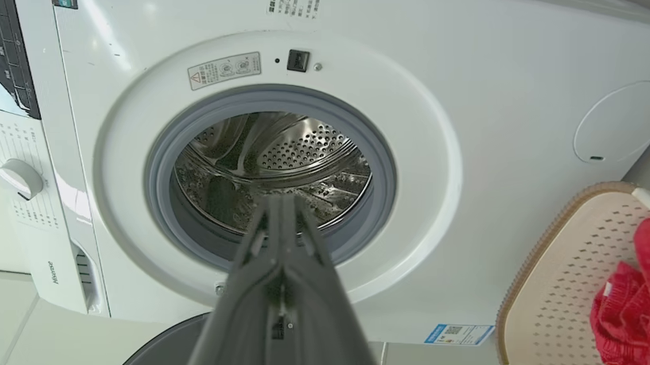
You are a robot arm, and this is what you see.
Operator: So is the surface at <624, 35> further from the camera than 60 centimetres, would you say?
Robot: No.
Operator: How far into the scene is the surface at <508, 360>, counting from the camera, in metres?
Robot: 0.568 metres.
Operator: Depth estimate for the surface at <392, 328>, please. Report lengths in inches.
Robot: 29.6 inches.
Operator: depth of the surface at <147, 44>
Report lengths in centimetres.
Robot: 38.5 centimetres.
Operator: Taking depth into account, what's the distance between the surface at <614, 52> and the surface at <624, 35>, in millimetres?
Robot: 19 millimetres.
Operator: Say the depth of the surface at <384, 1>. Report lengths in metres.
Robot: 0.389 metres.
